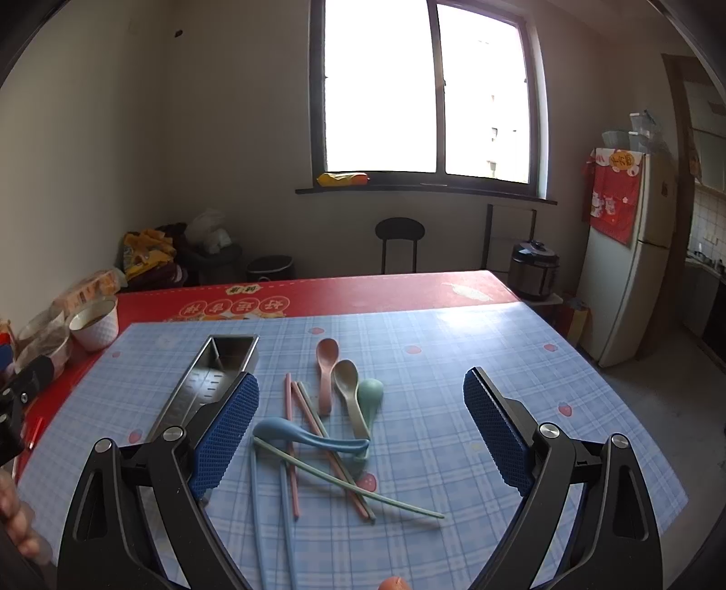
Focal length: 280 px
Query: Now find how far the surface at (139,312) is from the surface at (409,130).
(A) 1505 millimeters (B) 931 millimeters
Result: (A)
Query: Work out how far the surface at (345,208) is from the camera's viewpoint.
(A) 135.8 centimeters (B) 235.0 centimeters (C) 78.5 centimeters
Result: (A)
